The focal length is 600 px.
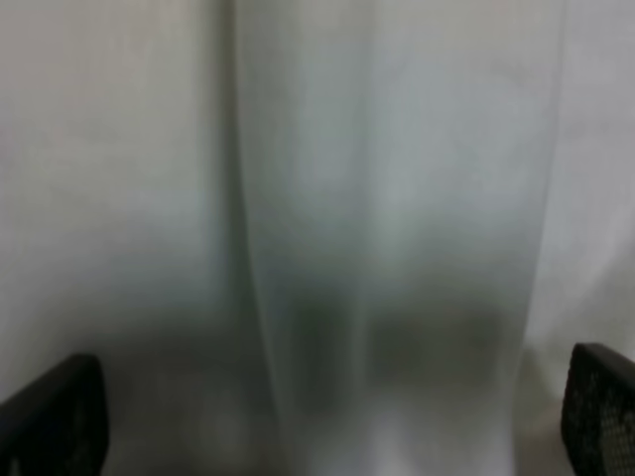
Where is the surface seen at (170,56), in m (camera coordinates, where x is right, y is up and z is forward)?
(-0.025, 0.031, 0.103)

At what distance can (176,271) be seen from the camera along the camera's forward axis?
0.382ft

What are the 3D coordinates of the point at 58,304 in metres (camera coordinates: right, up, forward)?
(-0.050, -0.013, 0.116)

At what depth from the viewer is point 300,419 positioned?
0.421 feet

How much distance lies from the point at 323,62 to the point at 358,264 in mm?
38

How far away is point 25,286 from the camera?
0.114 meters

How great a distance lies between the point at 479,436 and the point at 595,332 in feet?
0.113

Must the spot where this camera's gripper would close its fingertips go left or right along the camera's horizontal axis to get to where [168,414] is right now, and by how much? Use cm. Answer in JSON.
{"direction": "left", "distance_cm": 3.4}

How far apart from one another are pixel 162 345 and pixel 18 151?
1.76 inches

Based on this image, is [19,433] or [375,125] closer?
[19,433]

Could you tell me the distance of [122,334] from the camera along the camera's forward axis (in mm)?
120

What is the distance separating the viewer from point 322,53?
0.104 metres

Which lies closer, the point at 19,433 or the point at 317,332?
the point at 19,433

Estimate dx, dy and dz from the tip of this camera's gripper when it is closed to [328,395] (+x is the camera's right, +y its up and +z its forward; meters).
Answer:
(-0.001, -0.003, 0.007)

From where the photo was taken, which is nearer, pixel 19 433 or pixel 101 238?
pixel 19 433

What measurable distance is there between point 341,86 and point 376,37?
1.0 centimetres

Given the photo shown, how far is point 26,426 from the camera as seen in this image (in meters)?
0.091

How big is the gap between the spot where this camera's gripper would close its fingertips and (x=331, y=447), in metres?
0.019

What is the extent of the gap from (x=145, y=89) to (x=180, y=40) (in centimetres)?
1.0

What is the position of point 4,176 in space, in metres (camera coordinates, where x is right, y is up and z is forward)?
(-0.055, 0.011, 0.107)

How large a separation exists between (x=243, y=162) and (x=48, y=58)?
0.119 ft

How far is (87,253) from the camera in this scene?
0.114m

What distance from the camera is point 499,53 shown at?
4.27 inches

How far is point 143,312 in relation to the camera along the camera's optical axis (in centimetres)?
11.9
